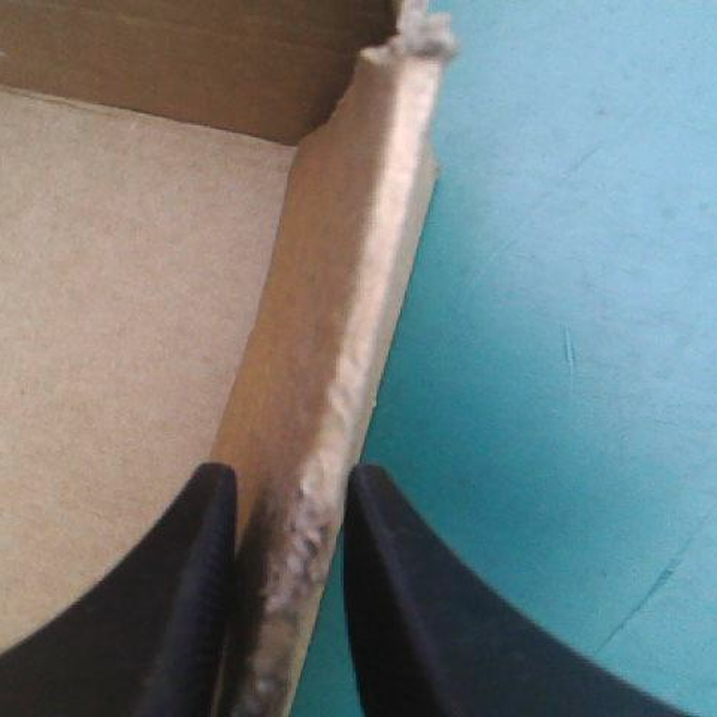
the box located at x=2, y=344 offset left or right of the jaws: Left by 8.1 centimetres.
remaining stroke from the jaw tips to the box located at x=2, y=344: 9.1 centimetres.
